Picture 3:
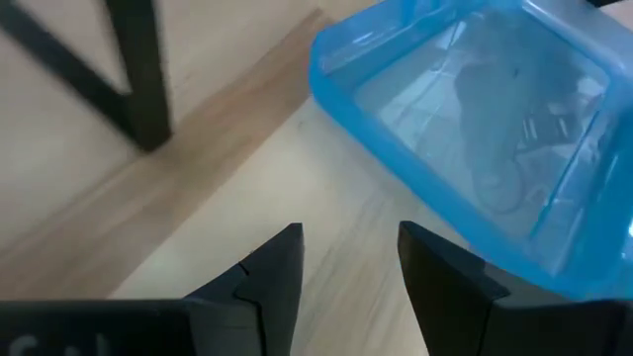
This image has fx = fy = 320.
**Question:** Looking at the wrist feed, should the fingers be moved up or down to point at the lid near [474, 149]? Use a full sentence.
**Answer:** To face the lid near [474, 149] head-on, the arm should shift in its camera frame up.

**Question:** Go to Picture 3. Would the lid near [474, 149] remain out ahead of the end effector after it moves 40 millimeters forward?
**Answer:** yes

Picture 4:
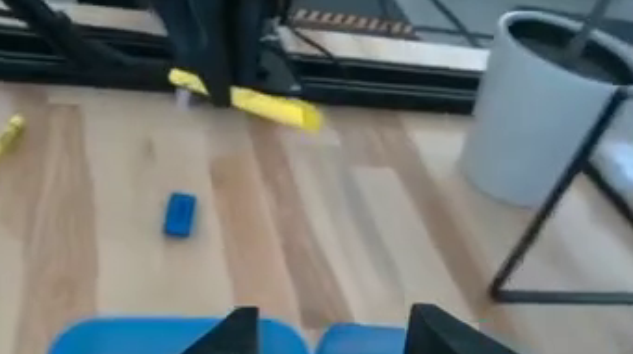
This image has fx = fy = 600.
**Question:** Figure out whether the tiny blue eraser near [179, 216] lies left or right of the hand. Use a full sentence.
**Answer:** In this image, the tiny blue eraser near [179, 216] sits on the gripper's left.

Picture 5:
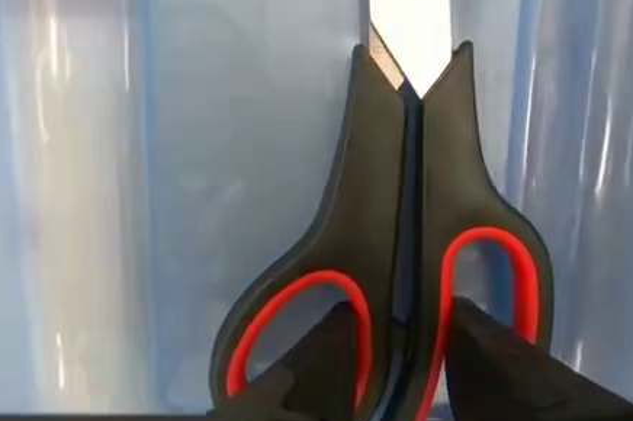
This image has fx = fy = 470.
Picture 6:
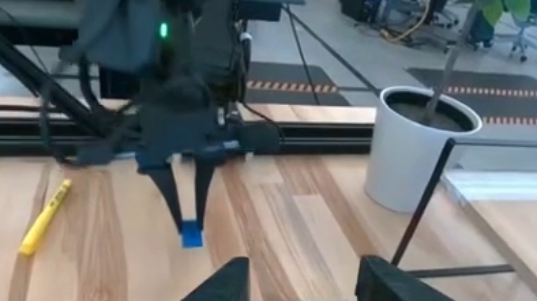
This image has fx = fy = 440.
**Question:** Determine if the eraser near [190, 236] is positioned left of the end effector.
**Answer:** yes

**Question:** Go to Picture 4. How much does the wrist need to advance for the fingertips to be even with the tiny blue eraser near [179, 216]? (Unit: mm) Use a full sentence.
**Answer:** Depth-wise, along the approach, the tiny blue eraser near [179, 216] lies in front of the fingers by 327 millimeters.

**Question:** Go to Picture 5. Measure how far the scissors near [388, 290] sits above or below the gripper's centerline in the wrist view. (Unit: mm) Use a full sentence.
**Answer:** Viewed through the wrist-mounted camera, the scissors near [388, 290] are displaced vertically from the gripper's boresight by 10 millimeters up.

